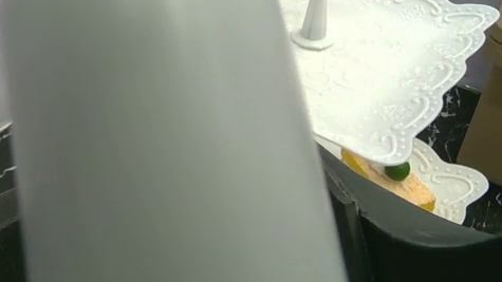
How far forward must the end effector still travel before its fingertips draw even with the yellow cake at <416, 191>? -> Approximately 4.5 cm.
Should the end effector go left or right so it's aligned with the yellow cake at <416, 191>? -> Right.
